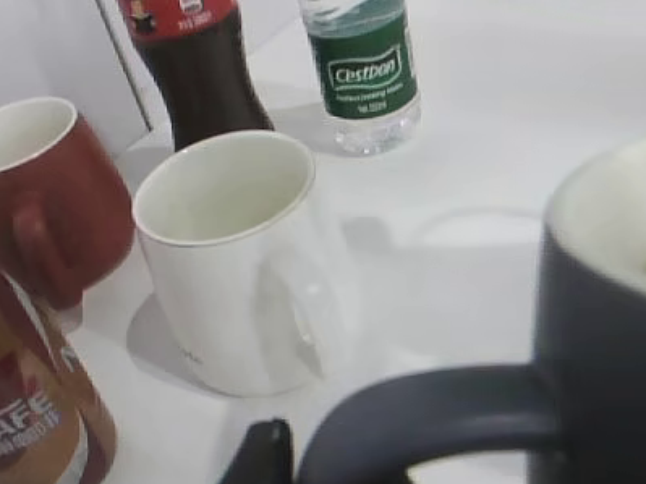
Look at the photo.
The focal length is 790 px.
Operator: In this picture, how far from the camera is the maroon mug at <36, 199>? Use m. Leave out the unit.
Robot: 0.404
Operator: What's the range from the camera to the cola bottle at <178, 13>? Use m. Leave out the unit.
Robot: 0.408
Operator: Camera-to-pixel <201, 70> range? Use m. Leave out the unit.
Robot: 0.433
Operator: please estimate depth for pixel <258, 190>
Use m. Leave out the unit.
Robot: 0.369
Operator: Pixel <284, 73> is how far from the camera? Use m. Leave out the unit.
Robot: 0.610
